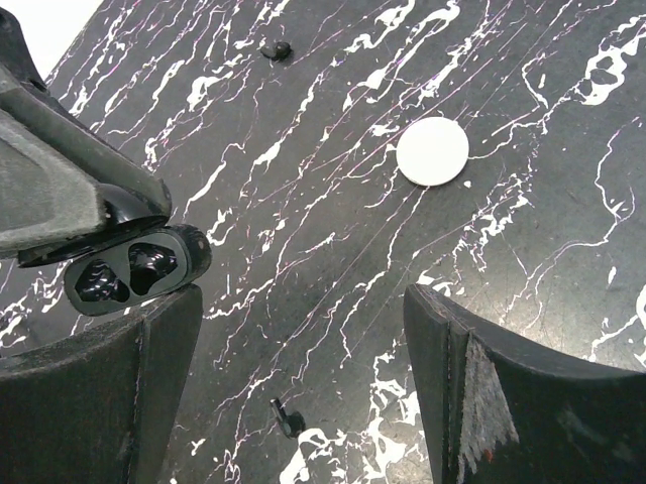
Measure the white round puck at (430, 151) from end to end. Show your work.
Physical size ≈ 4.9 cm
Edges: (396, 151), (467, 151)
Size in the image = 467 − 396 = 71 px
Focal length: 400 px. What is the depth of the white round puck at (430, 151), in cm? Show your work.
Distance = focal length × physical size / size in the image = 400 × 4.9 / 71 = 27.6 cm
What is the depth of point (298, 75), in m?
0.360
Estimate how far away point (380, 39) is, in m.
0.336
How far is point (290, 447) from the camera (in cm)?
27.8
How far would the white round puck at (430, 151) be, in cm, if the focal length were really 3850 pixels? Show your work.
Distance = focal length × physical size / size in the image = 3850 × 4.9 / 71 = 265.7 cm
